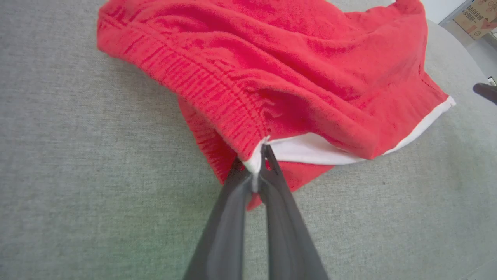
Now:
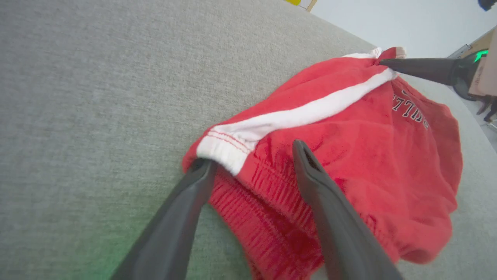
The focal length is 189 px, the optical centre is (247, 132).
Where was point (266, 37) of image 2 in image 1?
out of view
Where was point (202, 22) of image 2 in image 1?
out of view
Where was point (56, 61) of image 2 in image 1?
out of view
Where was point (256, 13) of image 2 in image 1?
out of view
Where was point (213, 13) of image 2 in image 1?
out of view
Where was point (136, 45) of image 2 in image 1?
out of view
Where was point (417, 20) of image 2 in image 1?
out of view
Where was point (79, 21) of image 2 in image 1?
out of view
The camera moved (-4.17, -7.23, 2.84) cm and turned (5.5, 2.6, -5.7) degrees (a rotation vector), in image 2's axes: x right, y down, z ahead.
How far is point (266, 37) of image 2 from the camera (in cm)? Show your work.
Match in image 1: out of view, so can't triangulate
Estimated depth ~ 18.4 cm
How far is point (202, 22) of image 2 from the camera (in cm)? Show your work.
Match in image 1: out of view, so can't triangulate
Estimated depth ~ 15.7 cm
